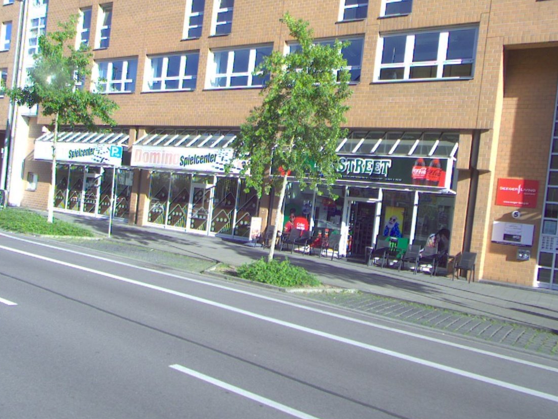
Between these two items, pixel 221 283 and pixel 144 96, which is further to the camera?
pixel 144 96

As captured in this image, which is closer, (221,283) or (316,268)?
(221,283)

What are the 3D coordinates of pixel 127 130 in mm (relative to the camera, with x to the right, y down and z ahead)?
(-7762, -3879, 25438)

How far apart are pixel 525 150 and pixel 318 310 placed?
10.5m

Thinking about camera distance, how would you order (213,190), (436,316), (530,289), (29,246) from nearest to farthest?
(436,316) < (29,246) < (530,289) < (213,190)

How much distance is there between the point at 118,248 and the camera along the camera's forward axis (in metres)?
16.0

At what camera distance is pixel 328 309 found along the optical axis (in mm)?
10039

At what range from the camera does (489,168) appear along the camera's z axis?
1583 centimetres

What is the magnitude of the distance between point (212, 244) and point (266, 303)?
10.5 meters

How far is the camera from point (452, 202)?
18907 millimetres

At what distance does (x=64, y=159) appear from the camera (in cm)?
2581

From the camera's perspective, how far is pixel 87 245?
15.9 m

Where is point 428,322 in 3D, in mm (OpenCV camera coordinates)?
(2989, 2176, 9977)

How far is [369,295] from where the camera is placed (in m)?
12.2

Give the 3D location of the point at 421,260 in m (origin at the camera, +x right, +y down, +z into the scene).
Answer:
(4.93, 1.70, 17.30)

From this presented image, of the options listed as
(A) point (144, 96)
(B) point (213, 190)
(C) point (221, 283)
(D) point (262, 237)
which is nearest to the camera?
(C) point (221, 283)

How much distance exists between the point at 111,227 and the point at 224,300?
14811 mm

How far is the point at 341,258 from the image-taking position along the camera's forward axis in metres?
18.8

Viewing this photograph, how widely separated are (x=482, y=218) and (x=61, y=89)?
49.4ft

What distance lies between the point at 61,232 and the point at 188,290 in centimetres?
908

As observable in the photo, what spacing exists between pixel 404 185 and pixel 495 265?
398cm

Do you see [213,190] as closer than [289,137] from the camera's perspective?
No

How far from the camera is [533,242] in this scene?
16.0 meters
